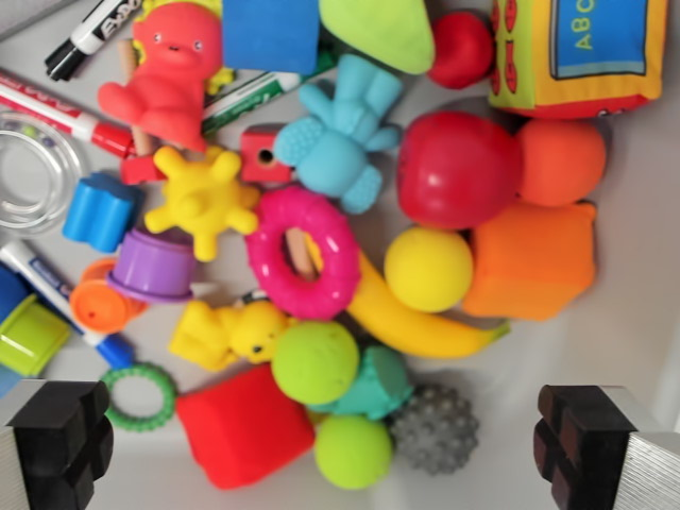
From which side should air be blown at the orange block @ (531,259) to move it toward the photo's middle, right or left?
right
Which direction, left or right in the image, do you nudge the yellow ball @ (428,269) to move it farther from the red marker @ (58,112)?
right
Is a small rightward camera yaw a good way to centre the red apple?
yes
